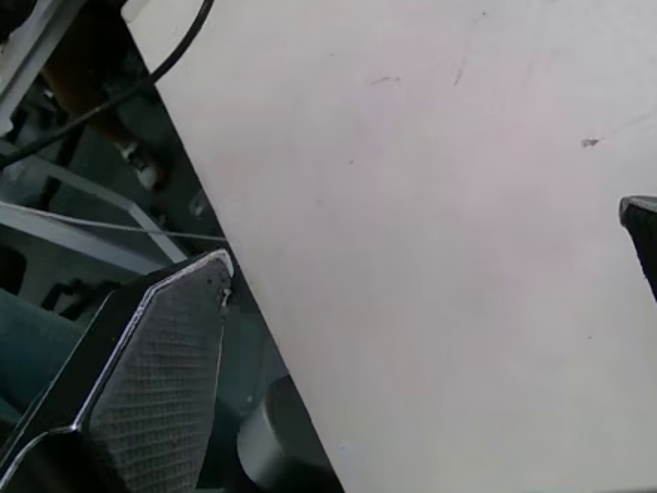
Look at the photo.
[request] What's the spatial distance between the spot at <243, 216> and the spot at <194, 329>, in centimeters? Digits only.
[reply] 24.1
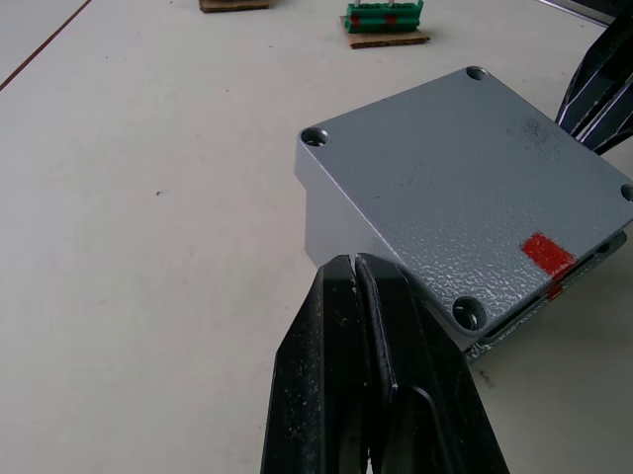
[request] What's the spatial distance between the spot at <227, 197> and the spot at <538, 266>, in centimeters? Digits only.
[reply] 11.7
